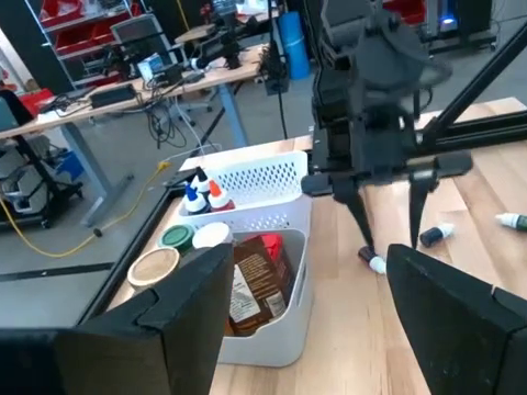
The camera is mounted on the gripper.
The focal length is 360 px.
Is the direct distance between the brown packet located at column 261, row 289 and the gripper's fingertips at most 0.4 m?
a. Yes b. No
a
Taking the brown packet located at column 261, row 289 as the starting point, is the small red-labelled bottle located at column 220, row 201 up or down in the frame?
a. up b. down
a
Which sideways direction, as seen in the image, moves the gripper away from the small red-labelled bottle located at column 220, row 201?
a. left b. right
b
